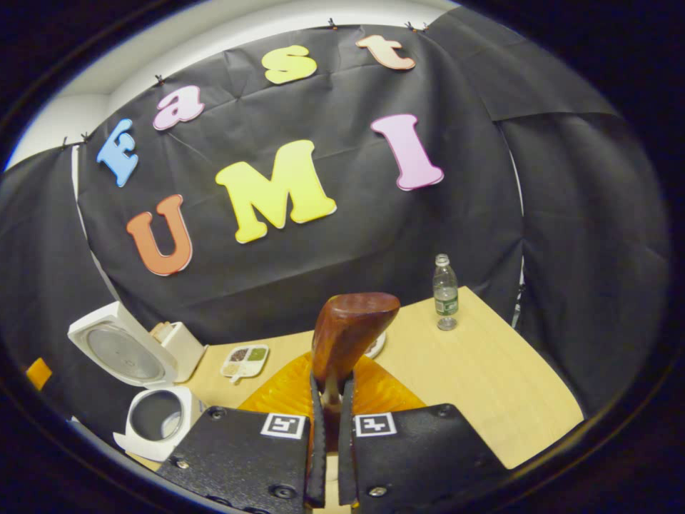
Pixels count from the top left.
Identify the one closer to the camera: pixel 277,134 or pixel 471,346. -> Pixel 471,346
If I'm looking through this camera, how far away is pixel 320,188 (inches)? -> 28 inches
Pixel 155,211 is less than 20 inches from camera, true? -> No
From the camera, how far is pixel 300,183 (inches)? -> 28 inches
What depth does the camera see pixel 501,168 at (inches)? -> 27 inches
